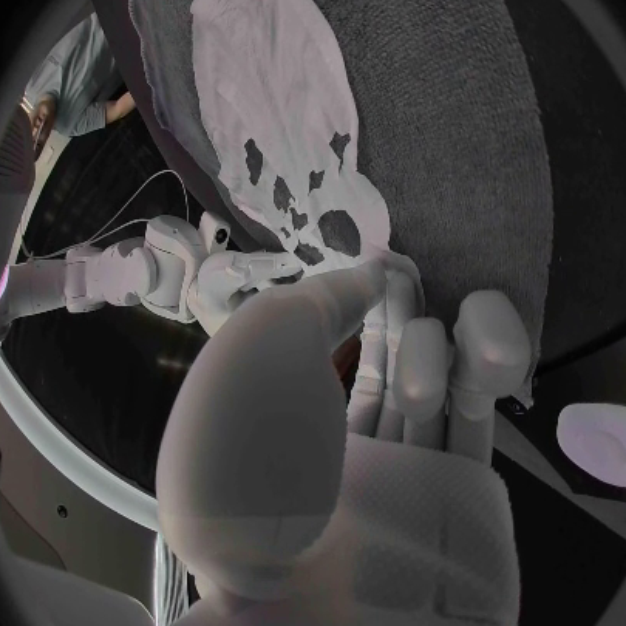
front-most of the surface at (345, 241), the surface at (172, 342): the surface at (345, 241)
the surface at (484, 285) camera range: 7 centimetres
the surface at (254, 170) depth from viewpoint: 16 centimetres
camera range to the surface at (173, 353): 109 centimetres
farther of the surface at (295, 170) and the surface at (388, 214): the surface at (295, 170)
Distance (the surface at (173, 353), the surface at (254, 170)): 124 centimetres
